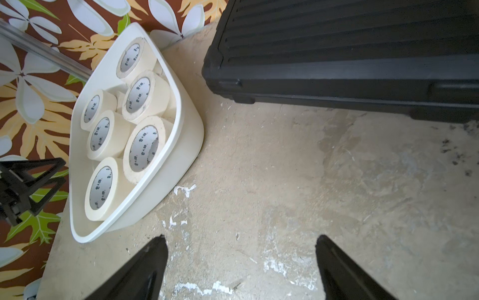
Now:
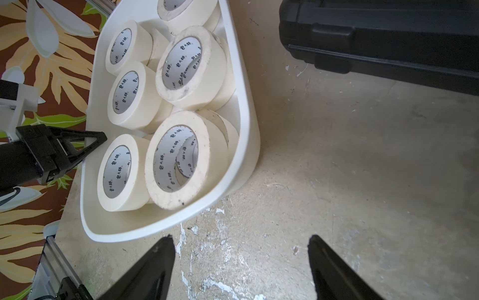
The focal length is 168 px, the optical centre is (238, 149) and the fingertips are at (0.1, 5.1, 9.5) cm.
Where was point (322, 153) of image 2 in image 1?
[247, 159]
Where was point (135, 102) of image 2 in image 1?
[108, 135]
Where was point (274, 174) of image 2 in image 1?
[219, 182]
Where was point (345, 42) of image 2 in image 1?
[238, 87]
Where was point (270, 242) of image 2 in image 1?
[220, 236]
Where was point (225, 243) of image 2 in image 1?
[189, 248]
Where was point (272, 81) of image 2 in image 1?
[212, 115]
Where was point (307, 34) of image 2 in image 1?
[218, 84]
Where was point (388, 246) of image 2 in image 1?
[290, 214]
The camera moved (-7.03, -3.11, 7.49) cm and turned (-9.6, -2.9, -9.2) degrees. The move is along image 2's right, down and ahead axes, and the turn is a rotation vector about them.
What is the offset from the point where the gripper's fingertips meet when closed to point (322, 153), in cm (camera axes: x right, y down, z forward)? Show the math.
Same point in image 1: (247, 159)
Lens distortion: small
With the camera's turn undone = (247, 159) rotated by (9.6, 2.9, 9.2) degrees = (256, 133)
Shift in x = 256 - 322 = -66 px
Pixels from centre = 256 - 238 = 18 px
Depth = (focal length × move right - pixels from centre × move ahead) / shift = (168 × (-7.03) - 18 × 7.49) / (-66) = (-1181.04 - 134.82) / (-66) = -1315.86 / (-66) = 19.9 cm
Right of the camera = (x - centre x) × depth / focal length = (322 - 238) × 19.9 / 168 = 9.9 cm
Down from the camera = (y - centre y) × depth / focal length = (153 - 149) × 19.9 / 168 = 0.5 cm
Offset = (right, down, depth) - fingertips = (9.9, 0.5, 19.9) - (0.1, 5.1, 9.5) = (9.8, -4.6, 10.4) cm
Between the fingers? no
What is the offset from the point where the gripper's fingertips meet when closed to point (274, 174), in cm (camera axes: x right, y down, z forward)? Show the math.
Same point in image 1: (219, 182)
Lens distortion: small
With the camera's turn undone = (219, 182) rotated by (9.6, 2.9, 9.2) degrees = (225, 151)
Shift in x = 225 - 274 = -49 px
Pixels from centre = 225 - 238 = -13 px
Depth = (focal length × move right - pixels from centre × move ahead) / shift = (168 × (-7.03) - (-13) × 7.49) / (-49) = (-1181.04 - (-97.37)) / (-49) = -1083.67 / (-49) = 22.1 cm
Right of the camera ≈ 4.8 cm
Down from the camera ≈ 3.0 cm
Offset = (right, down, depth) - fingertips = (4.8, 3.0, 22.1) - (0.1, 5.1, 9.5) = (4.7, -2.1, 12.6) cm
Between the fingers? no
